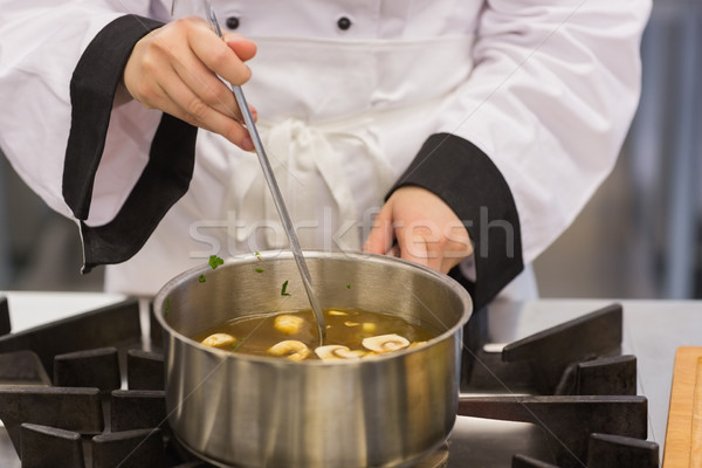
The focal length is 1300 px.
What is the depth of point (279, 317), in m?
0.932
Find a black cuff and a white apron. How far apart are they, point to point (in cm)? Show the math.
Black cuff: at (91, 146), depth ≈ 97.9 cm
White apron: at (307, 152), depth ≈ 115.3 cm
Difference in the image plane ≈ 15.6 cm
Depth difference = 115.3 - 97.9 = 17.4 cm
Straight-line distance = √(difference in the image plane² + depth difference²) = √(15.6² + 17.4²) = 23.4 cm
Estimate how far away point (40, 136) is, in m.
1.060
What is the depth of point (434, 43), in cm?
118.5
